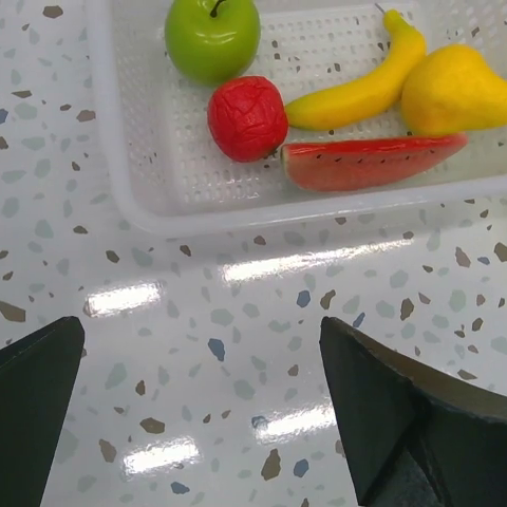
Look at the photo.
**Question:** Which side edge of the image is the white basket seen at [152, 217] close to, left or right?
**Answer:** left

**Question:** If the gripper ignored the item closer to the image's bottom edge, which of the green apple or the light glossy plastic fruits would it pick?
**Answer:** the green apple

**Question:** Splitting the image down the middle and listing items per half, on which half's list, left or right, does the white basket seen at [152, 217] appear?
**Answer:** left

